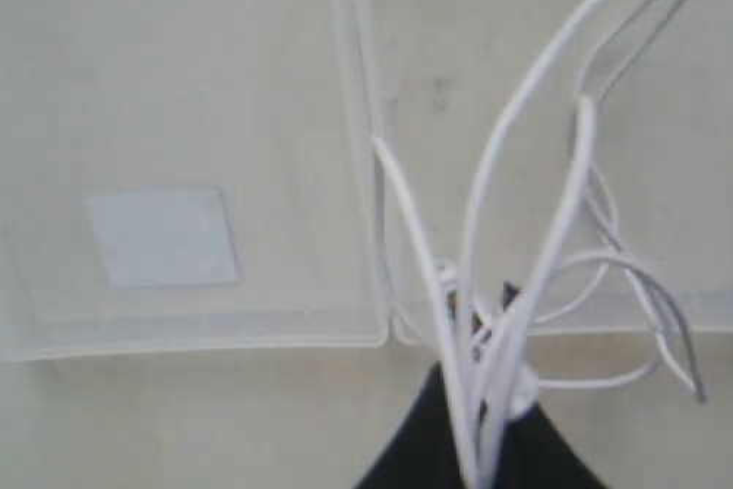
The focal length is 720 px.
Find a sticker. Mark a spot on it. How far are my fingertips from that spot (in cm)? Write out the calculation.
Where the fingertips would meet: at (475, 414), depth ≈ 12.0 cm
Sticker: at (163, 239), depth ≈ 17.2 cm
Forward = object depth − fingertip depth = 17.2 − 12.0 = 5.2 cm
Right of the fingertips ≈ -7.3 cm
Down from the fingertips ≈ -2.8 cm
Straight-line distance = √(forward² + right² + down²) = √(5.2² + (-7.3)² + (-2.8)²) = 9.4 cm
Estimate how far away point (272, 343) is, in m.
0.184
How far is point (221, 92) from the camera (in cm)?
15.7
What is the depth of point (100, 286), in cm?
17.7
